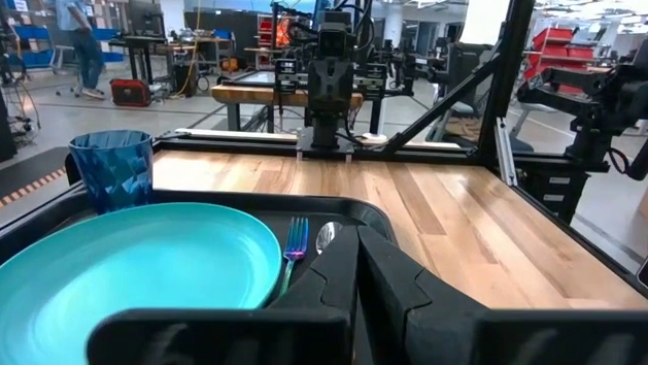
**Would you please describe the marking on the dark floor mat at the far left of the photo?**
Orange diagonal stripes along its edge

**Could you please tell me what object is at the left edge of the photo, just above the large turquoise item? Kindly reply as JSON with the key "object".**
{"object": "blue cup"}

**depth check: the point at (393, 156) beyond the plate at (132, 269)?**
Yes

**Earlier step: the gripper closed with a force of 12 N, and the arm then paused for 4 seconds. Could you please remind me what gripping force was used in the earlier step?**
12 N

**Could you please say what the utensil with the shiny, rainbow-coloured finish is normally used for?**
Picking up and eating food

